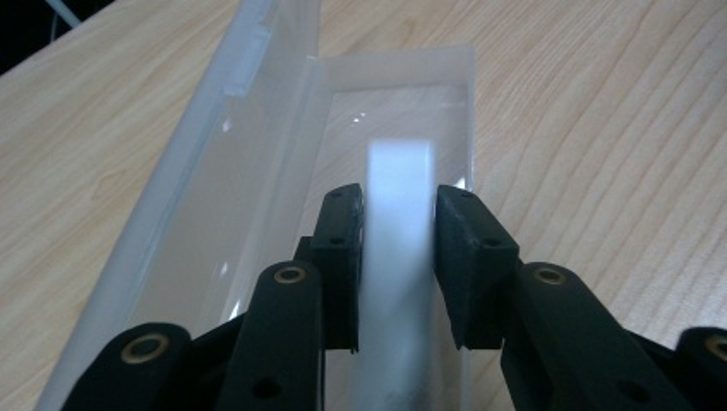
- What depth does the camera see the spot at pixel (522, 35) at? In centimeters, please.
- about 18.2 centimeters
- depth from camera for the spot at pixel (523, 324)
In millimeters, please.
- about 63 millimeters
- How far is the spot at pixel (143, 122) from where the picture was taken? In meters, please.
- about 0.217 meters
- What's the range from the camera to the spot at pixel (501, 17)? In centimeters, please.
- about 19.2 centimeters
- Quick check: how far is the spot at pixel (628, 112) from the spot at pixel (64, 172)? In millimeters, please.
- about 284 millimeters
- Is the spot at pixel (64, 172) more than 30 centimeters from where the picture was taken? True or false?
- false
